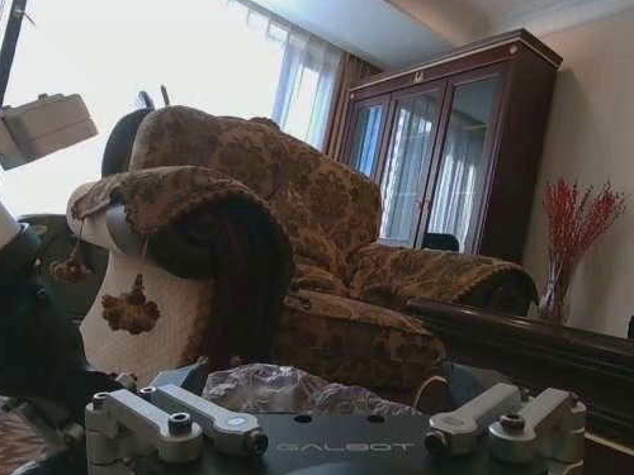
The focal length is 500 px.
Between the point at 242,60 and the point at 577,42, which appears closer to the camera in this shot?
the point at 577,42

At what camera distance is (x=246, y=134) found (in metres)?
1.690

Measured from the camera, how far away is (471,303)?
1.390 meters

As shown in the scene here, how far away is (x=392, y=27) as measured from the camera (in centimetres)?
350.0

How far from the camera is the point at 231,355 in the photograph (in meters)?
0.988

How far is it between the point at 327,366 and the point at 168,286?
38.2cm

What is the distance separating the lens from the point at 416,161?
131.59 inches

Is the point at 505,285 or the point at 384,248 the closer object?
the point at 505,285

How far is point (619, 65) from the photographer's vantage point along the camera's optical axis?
2751mm

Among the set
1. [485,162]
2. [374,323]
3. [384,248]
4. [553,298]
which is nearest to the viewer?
[374,323]

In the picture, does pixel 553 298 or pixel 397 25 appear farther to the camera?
pixel 397 25

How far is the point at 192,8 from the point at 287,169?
87.03 inches

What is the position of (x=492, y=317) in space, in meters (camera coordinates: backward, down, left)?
(-0.618, 0.100, -0.218)

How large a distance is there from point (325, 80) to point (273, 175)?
2.531 m

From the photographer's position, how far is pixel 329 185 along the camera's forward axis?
6.104 feet

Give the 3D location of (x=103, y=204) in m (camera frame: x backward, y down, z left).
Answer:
(-1.093, -0.073, 0.476)

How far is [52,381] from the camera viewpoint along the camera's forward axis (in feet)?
0.926

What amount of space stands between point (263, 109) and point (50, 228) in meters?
1.895

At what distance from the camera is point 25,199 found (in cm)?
279.2

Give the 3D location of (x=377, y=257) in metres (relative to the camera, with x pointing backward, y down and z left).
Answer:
(-1.798, 0.074, -0.216)

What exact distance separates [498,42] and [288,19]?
160.2 cm

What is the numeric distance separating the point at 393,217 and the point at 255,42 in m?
1.630

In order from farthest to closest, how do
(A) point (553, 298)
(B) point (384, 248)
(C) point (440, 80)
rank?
(C) point (440, 80), (A) point (553, 298), (B) point (384, 248)
